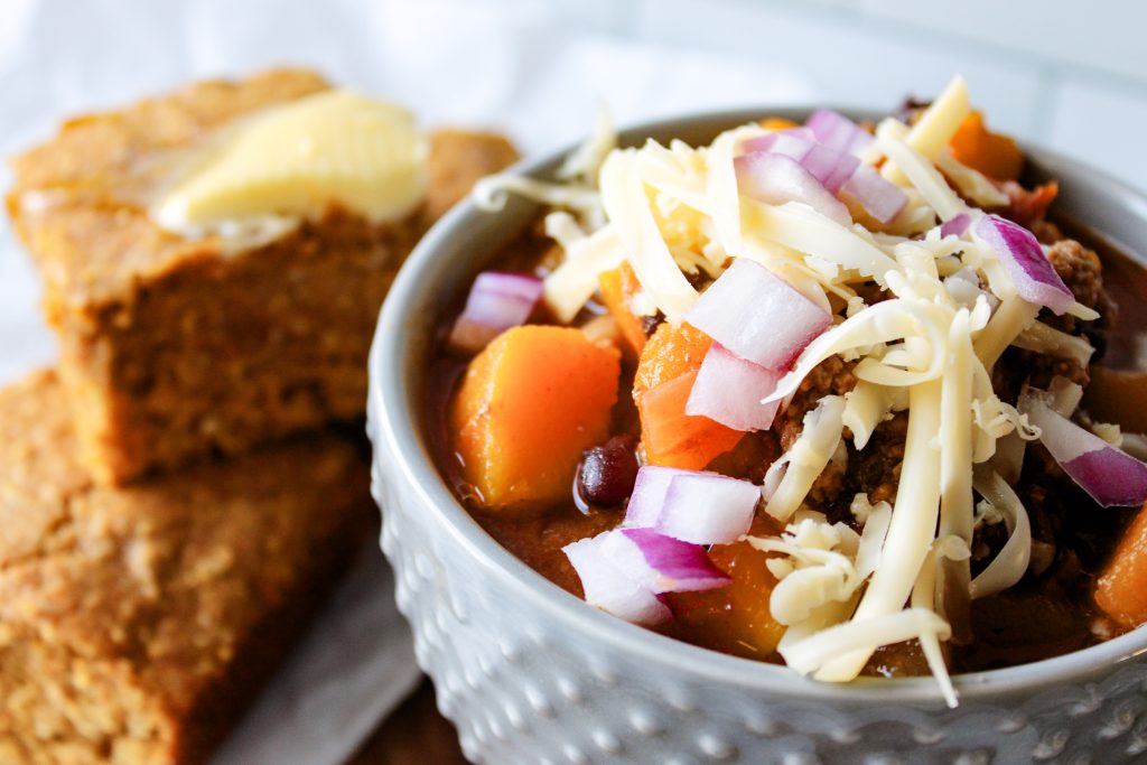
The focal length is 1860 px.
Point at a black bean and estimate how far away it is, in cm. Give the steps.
Location: (608, 472)
Opposite edges: (588, 504), (631, 436)
Apparent size = √((631 − 588)² + (504 − 436)²) = 80 px
Physical size ≈ 1.1 cm
Depth = focal length × physical size / apparent size = 1860 × 1.1 / 80 = 25.6 cm
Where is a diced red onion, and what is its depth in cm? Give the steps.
Location: (758, 316)
Opposite edges: (700, 297), (819, 334)
Apparent size = √((819 − 700)² + (334 − 297)²) = 125 px
Physical size ≈ 1.6 cm
Depth = focal length × physical size / apparent size = 1860 × 1.6 / 125 = 23.8 cm
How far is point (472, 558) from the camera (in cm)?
23.4
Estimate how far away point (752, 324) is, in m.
0.237
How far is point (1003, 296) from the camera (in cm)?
24.3
